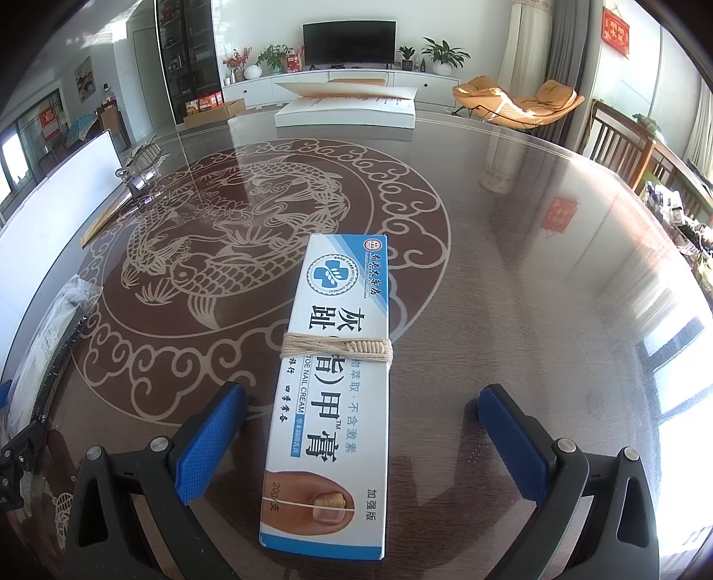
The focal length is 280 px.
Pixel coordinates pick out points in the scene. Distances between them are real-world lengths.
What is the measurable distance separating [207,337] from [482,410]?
0.460 ft

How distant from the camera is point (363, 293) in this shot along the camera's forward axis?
0.117 meters

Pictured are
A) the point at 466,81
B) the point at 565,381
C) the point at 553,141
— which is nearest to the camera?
the point at 565,381

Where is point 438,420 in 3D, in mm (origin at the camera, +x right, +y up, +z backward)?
(33, -49, -108)

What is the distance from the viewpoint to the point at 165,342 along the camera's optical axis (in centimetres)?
12.8

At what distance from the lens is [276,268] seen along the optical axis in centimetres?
16.0

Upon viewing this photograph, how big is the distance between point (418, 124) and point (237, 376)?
0.399 m

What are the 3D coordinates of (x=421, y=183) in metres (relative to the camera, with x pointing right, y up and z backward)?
(0.054, 0.108, -0.221)

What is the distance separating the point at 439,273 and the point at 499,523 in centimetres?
13.7

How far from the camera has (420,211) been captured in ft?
0.637

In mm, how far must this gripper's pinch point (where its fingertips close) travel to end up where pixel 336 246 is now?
67

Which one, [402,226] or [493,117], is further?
[493,117]

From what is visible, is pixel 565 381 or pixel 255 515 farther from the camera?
pixel 565 381

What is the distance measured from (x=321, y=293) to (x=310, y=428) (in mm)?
56

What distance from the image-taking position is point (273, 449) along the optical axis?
0.080m

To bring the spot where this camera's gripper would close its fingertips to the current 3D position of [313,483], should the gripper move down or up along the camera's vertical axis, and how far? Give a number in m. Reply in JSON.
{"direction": "down", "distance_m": 0.020}

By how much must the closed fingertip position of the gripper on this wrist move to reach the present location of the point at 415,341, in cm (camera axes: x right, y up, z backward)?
(2.6, 1.9, -0.2)

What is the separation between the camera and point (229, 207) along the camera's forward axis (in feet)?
0.668

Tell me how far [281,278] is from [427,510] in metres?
0.140

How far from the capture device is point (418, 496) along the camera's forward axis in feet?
0.291

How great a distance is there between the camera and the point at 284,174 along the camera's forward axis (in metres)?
0.234

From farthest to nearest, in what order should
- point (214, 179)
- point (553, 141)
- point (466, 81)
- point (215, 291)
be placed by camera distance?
1. point (466, 81)
2. point (553, 141)
3. point (214, 179)
4. point (215, 291)

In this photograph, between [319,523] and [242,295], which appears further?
[242,295]

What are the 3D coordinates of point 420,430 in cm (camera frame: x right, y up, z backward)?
(2.5, -5.2, -10.6)

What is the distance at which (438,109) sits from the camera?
80.74 inches

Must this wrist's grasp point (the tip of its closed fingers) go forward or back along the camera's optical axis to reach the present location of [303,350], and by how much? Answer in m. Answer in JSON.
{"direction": "back", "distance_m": 0.028}

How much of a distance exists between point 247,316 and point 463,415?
0.388ft
